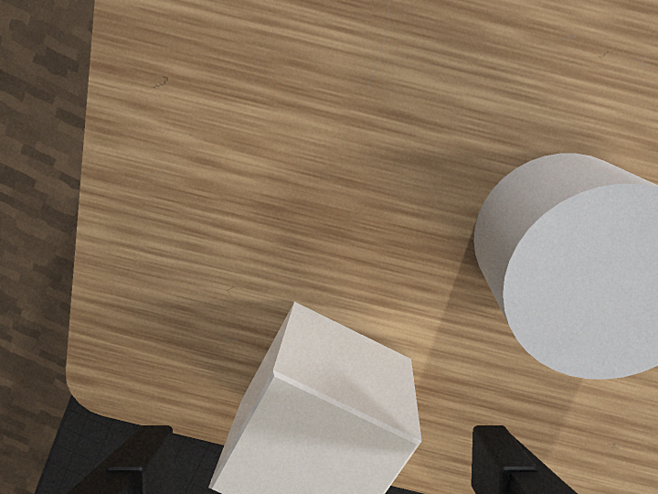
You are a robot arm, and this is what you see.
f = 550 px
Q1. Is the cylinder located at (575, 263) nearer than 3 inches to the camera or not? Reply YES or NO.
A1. NO

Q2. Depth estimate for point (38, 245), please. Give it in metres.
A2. 1.166 metres

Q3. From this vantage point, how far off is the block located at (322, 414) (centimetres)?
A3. 16.3 centimetres

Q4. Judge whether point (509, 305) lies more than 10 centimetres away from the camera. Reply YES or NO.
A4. YES

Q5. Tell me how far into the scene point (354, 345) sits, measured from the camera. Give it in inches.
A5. 7.7 inches

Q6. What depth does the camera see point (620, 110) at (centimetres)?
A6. 17.5 centimetres

